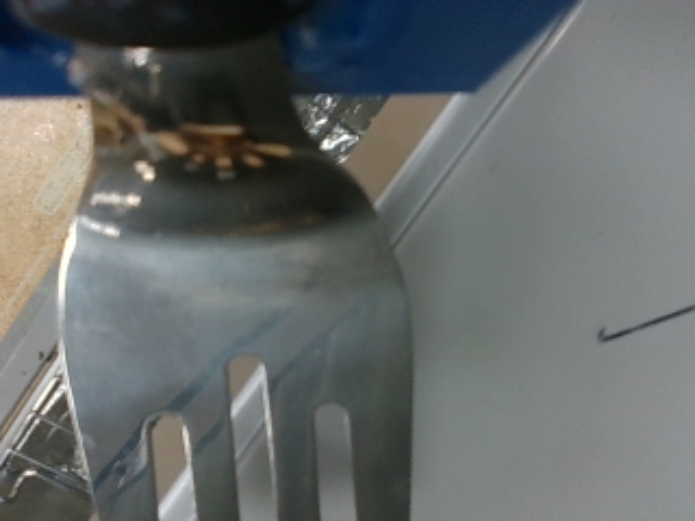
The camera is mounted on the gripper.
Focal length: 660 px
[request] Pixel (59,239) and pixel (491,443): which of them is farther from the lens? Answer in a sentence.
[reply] Pixel (59,239) is the farther one.
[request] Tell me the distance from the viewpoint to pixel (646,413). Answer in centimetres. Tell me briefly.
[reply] 18.0 cm from the camera.
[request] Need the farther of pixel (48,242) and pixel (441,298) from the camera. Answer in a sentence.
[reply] I think pixel (48,242).
